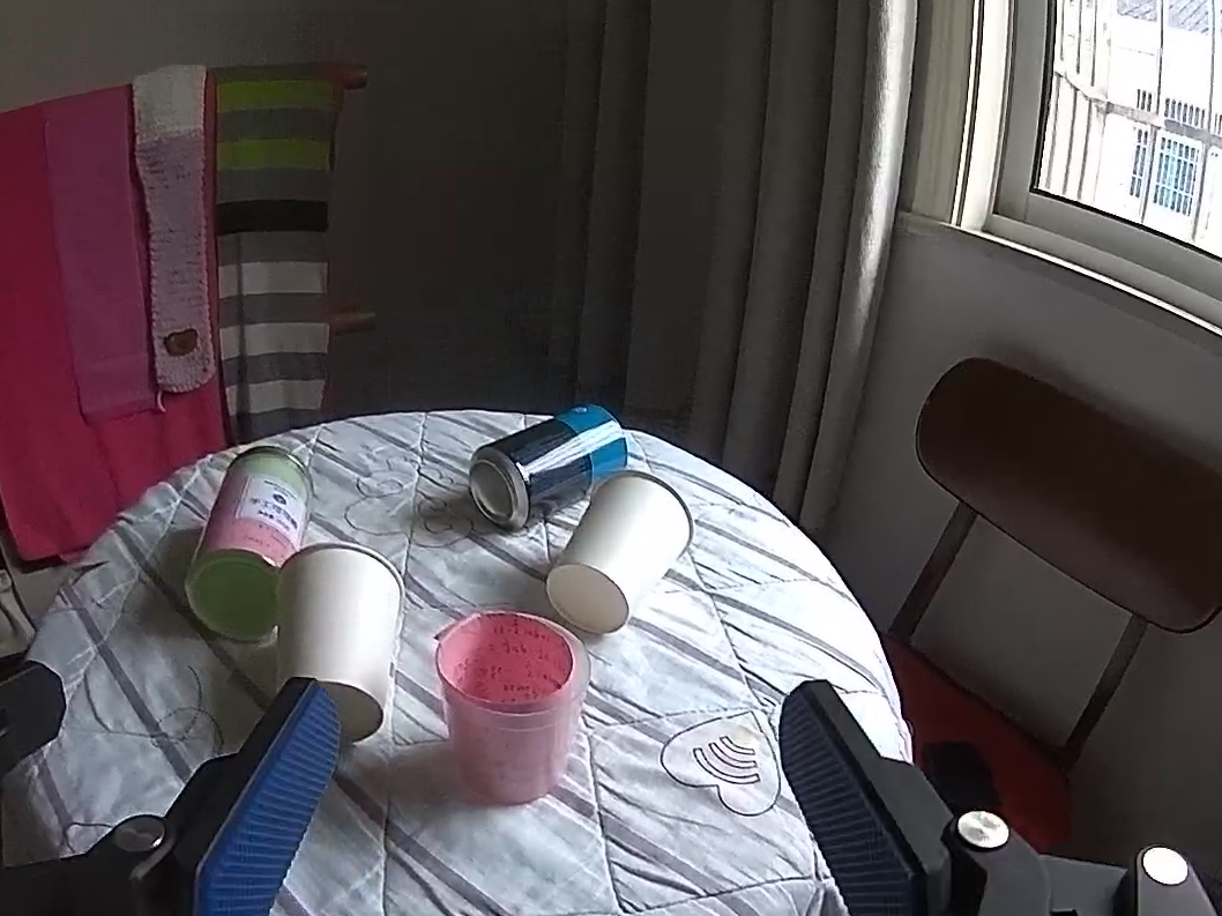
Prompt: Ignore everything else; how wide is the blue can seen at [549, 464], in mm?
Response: Somewhere near 64 mm.

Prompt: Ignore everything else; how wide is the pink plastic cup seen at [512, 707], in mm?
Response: Somewhere near 60 mm.

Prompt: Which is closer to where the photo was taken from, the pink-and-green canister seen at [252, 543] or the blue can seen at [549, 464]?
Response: The pink-and-green canister is closer to the camera.

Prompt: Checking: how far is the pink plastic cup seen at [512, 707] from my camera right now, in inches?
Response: I'd say 11.0 in.

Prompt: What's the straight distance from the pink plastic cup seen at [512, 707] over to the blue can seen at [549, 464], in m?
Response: Roughly 0.252 m in a straight line.

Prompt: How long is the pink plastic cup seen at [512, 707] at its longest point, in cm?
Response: 8.9 cm or so.

